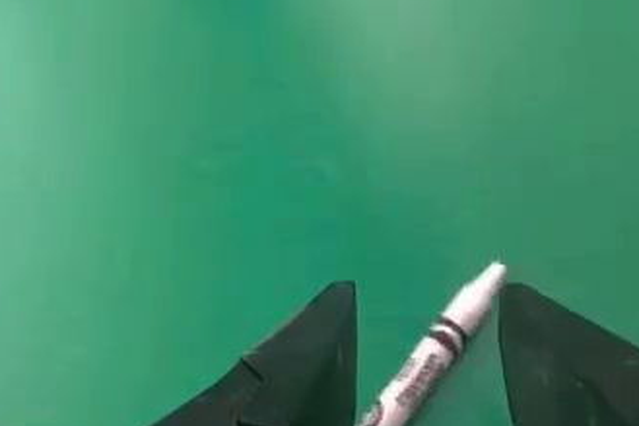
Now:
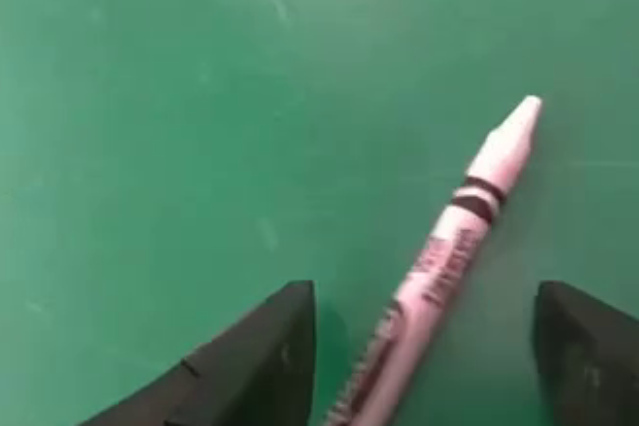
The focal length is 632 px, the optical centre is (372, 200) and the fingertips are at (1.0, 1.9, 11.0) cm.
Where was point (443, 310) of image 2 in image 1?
[410, 410]
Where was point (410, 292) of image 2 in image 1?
[387, 395]
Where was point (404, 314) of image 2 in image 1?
[381, 409]
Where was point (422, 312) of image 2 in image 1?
[394, 409]
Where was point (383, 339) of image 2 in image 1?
[366, 424]
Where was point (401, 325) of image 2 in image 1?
[378, 416]
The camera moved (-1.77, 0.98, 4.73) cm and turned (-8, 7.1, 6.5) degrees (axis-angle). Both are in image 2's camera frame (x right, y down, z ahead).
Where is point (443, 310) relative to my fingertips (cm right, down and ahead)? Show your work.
Same point in image 1: (410, 410)
Lens distortion: small
Corrected for the turn = (410, 410) rotated by (8, -7.1, -6.5) degrees = (349, 315)
Shift in x = 349 - 443 = -94 px
Pixels from centre = 349 - 372 = -23 px
Depth = (focal length * move right - pixels from centre * move ahead) / shift = (632 * (-1.77) - (-23) * 4.73) / (-94) = (-1118.64 - (-108.79)) / (-94) = -1009.85 / (-94) = 10.7 cm
Right of the camera = (x - centre x) * depth / focal length = (443 - 372) * 10.7 / 632 = 1.2 cm
Down from the camera = (y - centre y) * depth / focal length = (310 - 200) * 10.7 / 632 = 1.9 cm
Offset = (right, down, depth) - fingertips = (1.2, 1.9, 10.7) - (1.0, 1.9, 11.0) = (0.2, 0.0, -0.3) cm
If I closed now, would that point be between the fingertips? yes
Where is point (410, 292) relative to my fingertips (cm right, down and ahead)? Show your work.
Same point in image 1: (387, 395)
Lens distortion: small
Corrected for the turn = (387, 395) rotated by (8, -7.1, -6.5) degrees = (326, 304)
Shift in x = 326 - 410 = -84 px
Pixels from centre = 326 - 372 = -46 px
Depth = (focal length * move right - pixels from centre * move ahead) / shift = (632 * (-1.77) - (-46) * 4.73) / (-84) = (-1118.64 - (-217.58)) / (-84) = -901.06 / (-84) = 10.7 cm
Right of the camera = (x - centre x) * depth / focal length = (410 - 372) * 10.7 / 632 = 0.6 cm
Down from the camera = (y - centre y) * depth / focal length = (292 - 200) * 10.7 / 632 = 1.6 cm
Offset = (right, down, depth) - fingertips = (0.6, 1.6, 10.7) - (1.0, 1.9, 11.0) = (-0.4, -0.3, -0.3) cm
If I closed now, would that point be between the fingertips? yes
